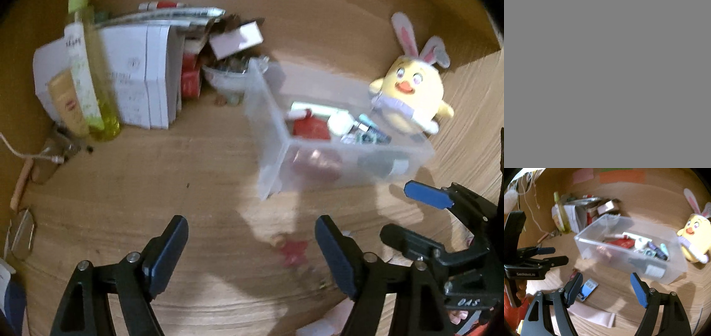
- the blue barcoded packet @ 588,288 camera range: 159 millimetres
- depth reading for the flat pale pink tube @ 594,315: 118 millimetres
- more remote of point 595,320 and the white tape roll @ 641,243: the white tape roll @ 641,243
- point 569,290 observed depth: 69 millimetres
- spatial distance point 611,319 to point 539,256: 350 millimetres
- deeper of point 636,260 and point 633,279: point 636,260
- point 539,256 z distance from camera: 257 millimetres
